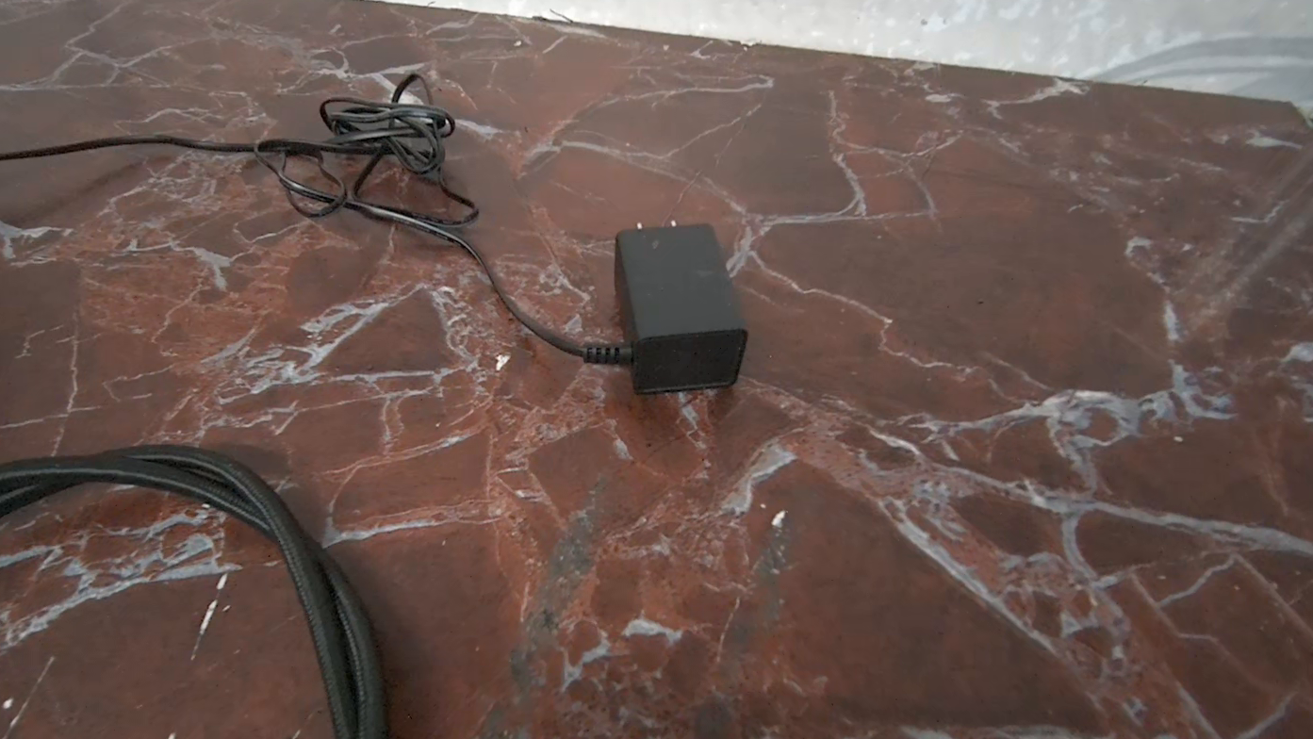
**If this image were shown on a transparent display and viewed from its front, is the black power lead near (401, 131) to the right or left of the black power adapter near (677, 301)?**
left

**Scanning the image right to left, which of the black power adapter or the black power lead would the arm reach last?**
the black power lead

